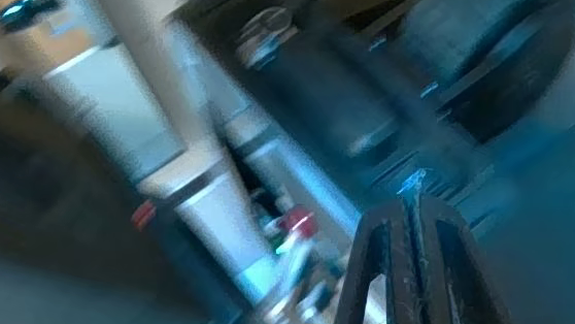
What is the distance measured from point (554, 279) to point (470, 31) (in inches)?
6.52

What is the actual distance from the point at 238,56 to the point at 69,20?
571 millimetres

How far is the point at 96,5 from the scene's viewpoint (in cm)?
95.2

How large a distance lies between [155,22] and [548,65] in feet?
2.255

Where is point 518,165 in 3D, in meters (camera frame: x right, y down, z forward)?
(0.157, 0.003, 0.442)

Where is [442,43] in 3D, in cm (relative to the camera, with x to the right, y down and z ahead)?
(9.6, -7.2, 41.5)

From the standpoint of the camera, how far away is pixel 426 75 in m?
0.424

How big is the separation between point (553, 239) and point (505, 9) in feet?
0.490

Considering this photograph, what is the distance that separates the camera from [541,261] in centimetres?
41.2

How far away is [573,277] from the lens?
0.416 m

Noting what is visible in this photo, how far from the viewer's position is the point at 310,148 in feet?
1.261

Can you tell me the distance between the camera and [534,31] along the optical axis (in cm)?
42.2

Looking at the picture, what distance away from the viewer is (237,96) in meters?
0.429

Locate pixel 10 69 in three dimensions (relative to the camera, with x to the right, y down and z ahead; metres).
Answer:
(-0.156, -0.050, 0.406)

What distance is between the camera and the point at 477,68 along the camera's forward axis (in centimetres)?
42.1

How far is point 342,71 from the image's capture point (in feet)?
1.343
